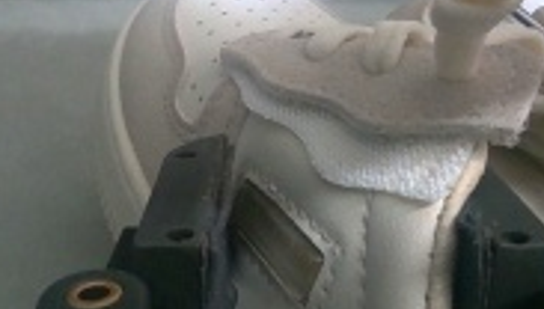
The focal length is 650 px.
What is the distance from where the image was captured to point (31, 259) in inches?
6.08

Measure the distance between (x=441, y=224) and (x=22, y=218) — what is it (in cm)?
11.8

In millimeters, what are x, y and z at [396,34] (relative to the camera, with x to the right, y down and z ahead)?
(18, -18, 96)

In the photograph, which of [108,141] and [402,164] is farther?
[108,141]

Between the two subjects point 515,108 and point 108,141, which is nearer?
point 515,108

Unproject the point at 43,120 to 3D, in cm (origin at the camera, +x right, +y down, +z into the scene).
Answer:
(-7.0, -1.0, 19.5)

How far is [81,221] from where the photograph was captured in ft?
0.550

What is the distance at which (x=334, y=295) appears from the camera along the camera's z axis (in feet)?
0.278

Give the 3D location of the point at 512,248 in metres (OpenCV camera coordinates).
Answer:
(0.028, 0.011, 0.074)

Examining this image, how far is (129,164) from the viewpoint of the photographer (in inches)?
5.03

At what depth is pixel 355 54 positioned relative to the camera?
0.098 meters

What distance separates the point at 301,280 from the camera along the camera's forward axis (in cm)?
8.8

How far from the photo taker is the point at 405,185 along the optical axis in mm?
84

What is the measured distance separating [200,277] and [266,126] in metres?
0.028

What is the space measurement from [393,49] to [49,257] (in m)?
0.104

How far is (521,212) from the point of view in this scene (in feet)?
0.270

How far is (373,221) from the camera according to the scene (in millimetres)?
84

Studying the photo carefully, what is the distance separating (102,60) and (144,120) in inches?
4.11

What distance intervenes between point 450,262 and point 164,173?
0.042 meters

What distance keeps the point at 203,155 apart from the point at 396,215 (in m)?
0.032

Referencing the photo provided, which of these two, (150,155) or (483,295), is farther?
(150,155)
